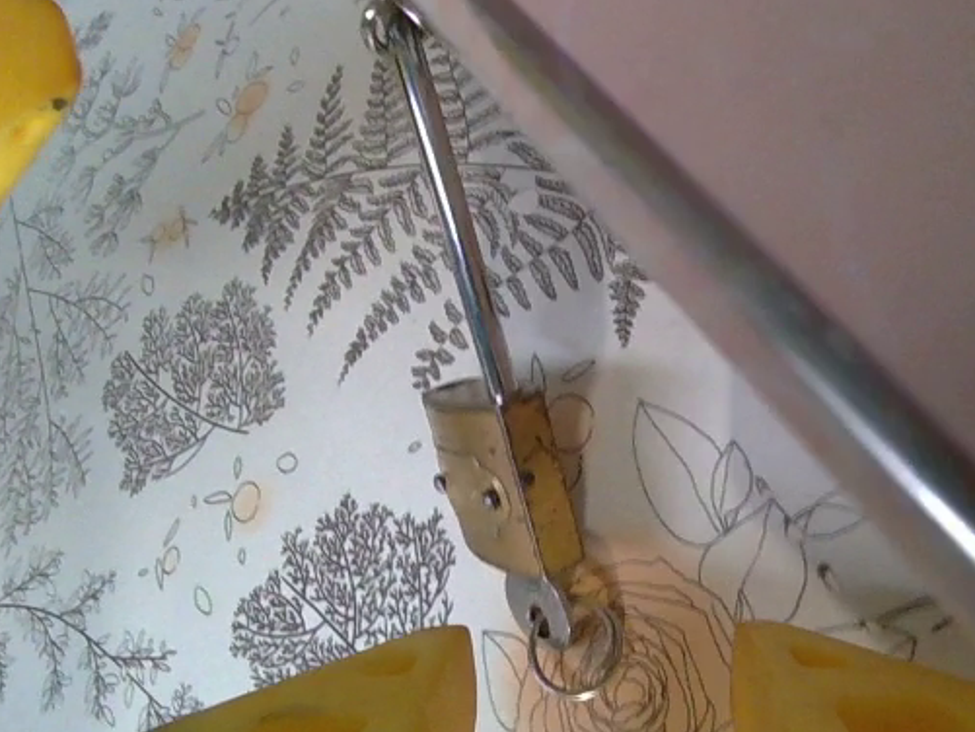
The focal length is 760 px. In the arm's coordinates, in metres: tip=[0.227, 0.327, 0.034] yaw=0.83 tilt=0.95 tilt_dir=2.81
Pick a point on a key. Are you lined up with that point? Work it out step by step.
Key: pixel (545, 604)
Spot straight below the gripper: (672, 666)
Offset right in the image ≈ -0.017 m
Offset up in the image ≈ 0.009 m
Image right, in the arm's axes = (cos(yaw), sin(yaw)) = (cos(0.83), sin(0.83)) = (0.675, 0.738)
Image up, in the arm's axes = (-sin(yaw), cos(yaw)) = (-0.738, 0.675)
Move = offset right × image right + offset up × image up = -0.017 × (0.675, 0.738) + 0.009 × (-0.738, 0.675) = (-0.018, -0.006) m
Target = tip + move = (0.227, 0.327) + (-0.018, -0.006) = (0.209, 0.321) m
Distance to move = √((-0.018)² + (-0.006)²) = 0.019 m
Lined up (within 0.02 m)? 0.019 < 0.02, so yes
